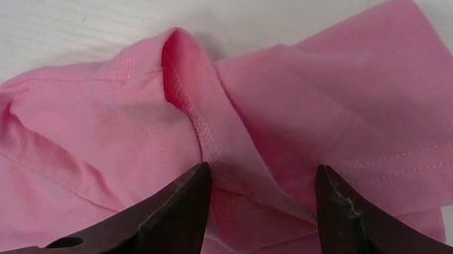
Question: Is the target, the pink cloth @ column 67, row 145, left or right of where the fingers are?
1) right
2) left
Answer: 2) left

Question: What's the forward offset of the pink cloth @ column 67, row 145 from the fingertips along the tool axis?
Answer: 17 mm.

